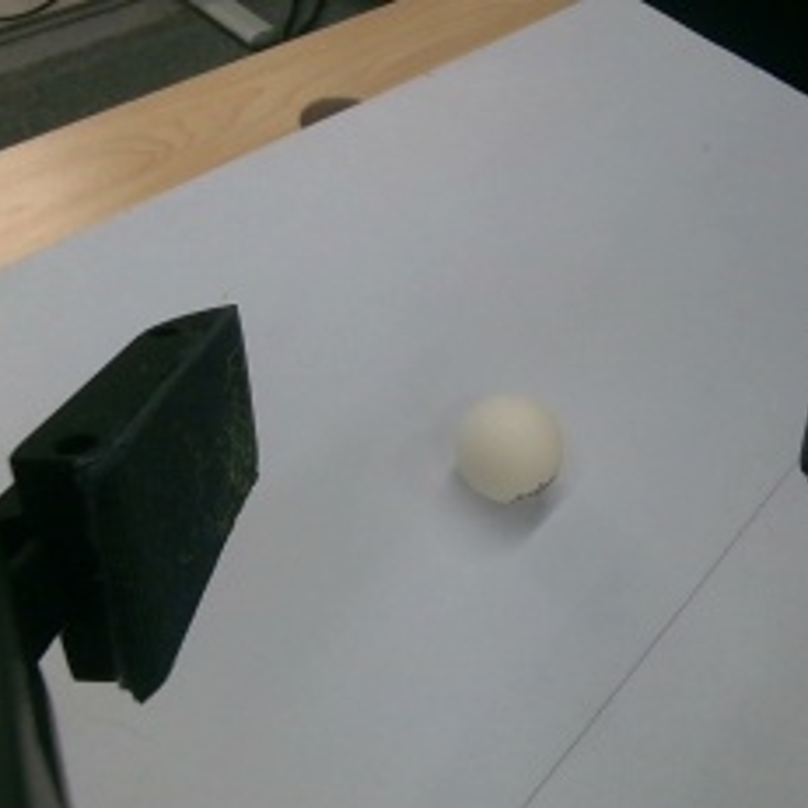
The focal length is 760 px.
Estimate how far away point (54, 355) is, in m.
0.300
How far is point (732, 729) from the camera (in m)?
0.253
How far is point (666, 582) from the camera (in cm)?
28.1
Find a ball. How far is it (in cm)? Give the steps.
Location: (512, 449)
Opposite edges: (508, 393), (508, 501)
Size in pixels = 501 - 393 = 108 px
Real size ≈ 3.9 cm
Depth = focal length · real size / size in pixels = 760 · 3.9 / 108 = 27.4 cm
